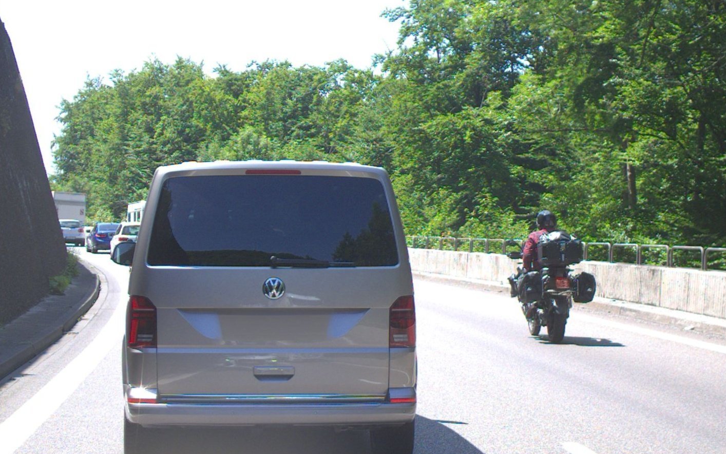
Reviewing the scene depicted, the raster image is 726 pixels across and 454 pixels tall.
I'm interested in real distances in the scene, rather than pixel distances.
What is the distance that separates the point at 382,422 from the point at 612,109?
45254mm

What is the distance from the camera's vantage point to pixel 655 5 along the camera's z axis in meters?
47.5

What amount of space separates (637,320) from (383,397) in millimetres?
19997

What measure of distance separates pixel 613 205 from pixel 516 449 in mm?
43079

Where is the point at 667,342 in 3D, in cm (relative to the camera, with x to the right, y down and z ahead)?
(420, 158, 2440)

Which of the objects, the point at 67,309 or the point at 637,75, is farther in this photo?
the point at 637,75

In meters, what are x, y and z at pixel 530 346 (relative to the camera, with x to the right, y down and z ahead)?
(2.20, 1.57, 23.28)

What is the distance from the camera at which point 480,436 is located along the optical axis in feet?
43.0

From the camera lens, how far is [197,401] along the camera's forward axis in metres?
10.2

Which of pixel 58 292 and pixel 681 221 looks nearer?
pixel 58 292

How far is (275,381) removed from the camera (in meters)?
10.2

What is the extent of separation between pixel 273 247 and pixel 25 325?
1438cm

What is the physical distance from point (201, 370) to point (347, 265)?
1.05m

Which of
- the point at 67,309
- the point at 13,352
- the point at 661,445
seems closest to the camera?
the point at 661,445

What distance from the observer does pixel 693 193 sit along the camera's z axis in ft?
186

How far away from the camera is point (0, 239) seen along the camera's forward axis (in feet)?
79.3

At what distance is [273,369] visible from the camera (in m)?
10.2

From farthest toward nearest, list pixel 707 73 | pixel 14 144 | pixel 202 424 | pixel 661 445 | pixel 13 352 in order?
pixel 707 73 > pixel 14 144 > pixel 13 352 > pixel 661 445 > pixel 202 424

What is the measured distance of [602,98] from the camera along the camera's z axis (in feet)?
177

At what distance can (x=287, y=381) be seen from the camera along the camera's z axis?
10.2 metres

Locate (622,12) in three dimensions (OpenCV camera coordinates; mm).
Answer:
(7114, -5832, 48553)

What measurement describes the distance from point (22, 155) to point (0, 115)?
233 centimetres

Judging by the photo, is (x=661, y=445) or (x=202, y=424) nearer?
(x=202, y=424)
